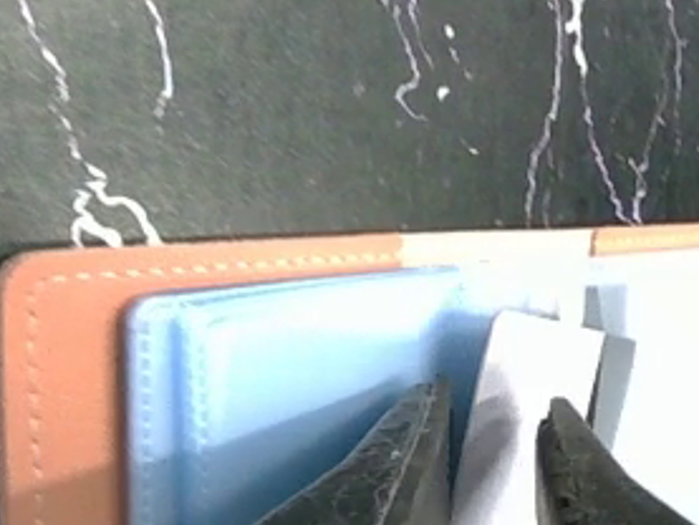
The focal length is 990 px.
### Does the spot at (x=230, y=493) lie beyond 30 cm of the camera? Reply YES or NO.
NO

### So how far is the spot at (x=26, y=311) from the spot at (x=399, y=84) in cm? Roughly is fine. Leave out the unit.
6

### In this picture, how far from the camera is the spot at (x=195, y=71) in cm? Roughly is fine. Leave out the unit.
13

